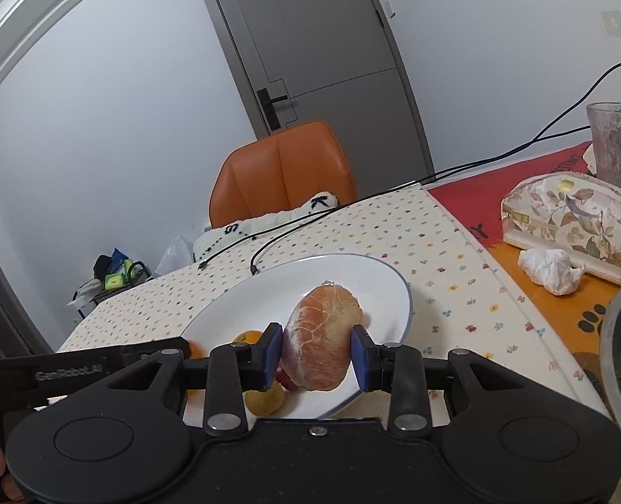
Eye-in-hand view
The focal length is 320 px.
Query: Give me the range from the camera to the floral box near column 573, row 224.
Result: 8 in
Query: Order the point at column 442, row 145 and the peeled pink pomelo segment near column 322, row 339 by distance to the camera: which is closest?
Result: the peeled pink pomelo segment near column 322, row 339
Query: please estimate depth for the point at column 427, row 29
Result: 40 in
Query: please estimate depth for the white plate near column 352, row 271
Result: 11 in
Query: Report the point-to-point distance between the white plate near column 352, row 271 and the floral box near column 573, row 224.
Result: 8 in
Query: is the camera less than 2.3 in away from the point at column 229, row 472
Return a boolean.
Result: true
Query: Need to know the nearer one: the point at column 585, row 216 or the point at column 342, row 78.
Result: the point at column 585, row 216
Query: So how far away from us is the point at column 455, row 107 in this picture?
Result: 45 in
